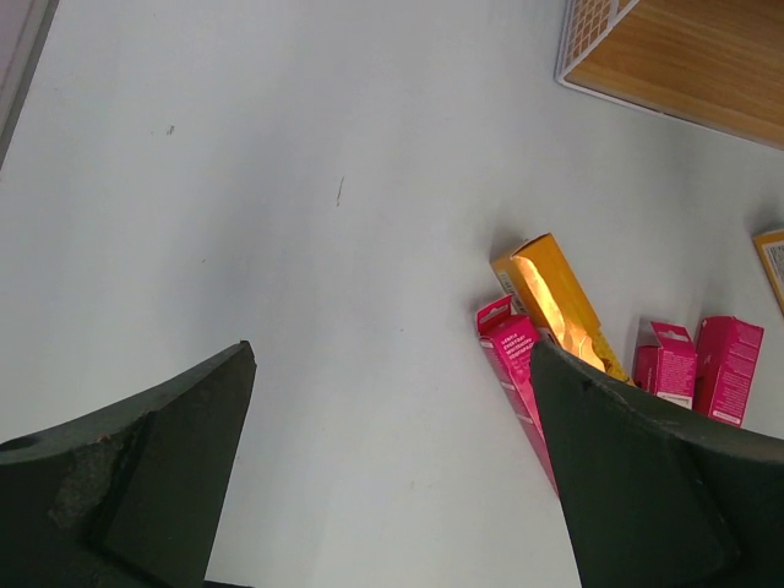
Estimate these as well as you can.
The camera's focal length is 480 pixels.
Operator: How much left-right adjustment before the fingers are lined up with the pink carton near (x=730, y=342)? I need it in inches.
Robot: right: 11.4
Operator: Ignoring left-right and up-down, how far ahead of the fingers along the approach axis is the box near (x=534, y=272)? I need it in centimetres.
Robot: 16.3
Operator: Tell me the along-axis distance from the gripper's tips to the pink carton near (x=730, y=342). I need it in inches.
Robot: 5.7
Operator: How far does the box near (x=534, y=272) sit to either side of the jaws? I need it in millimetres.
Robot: right: 107
